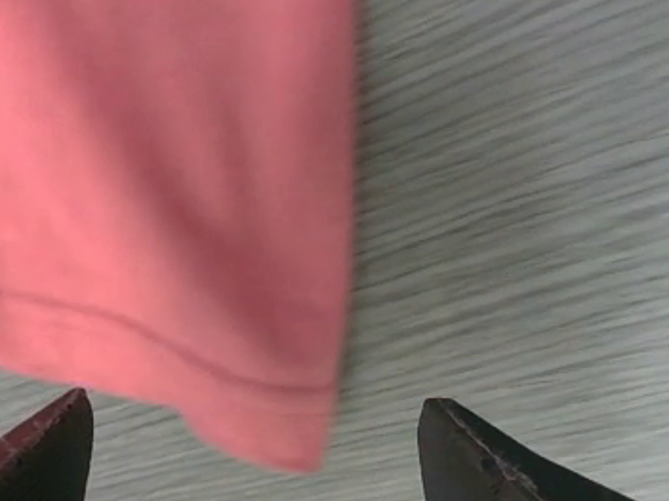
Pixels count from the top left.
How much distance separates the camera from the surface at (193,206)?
Roughly 16.9 centimeters
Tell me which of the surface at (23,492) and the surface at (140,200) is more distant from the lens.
The surface at (140,200)
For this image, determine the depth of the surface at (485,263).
Roughly 15.8 centimeters
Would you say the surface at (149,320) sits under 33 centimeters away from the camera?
Yep
